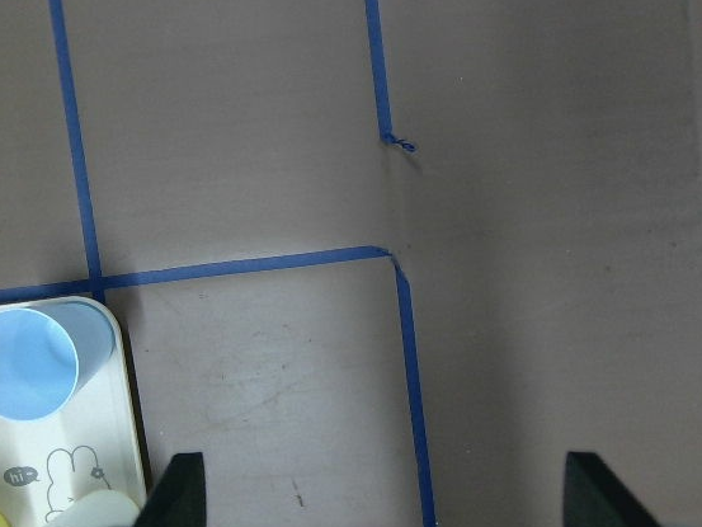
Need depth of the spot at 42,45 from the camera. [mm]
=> 446mm
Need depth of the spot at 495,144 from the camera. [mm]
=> 453mm
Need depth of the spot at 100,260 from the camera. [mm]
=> 464mm
